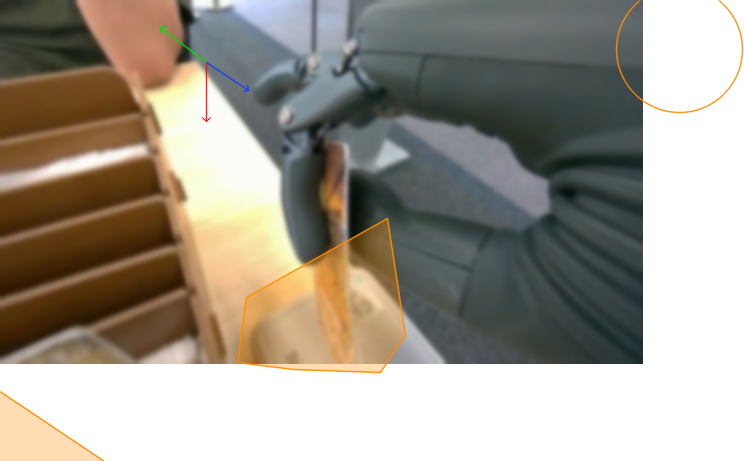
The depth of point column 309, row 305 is 192 mm.
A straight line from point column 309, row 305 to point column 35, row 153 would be 160 mm long.
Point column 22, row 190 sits 142 mm from the camera.
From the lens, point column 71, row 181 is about 151 mm away.
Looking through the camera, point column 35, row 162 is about 154 mm away.
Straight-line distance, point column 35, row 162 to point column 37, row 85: 39 mm.
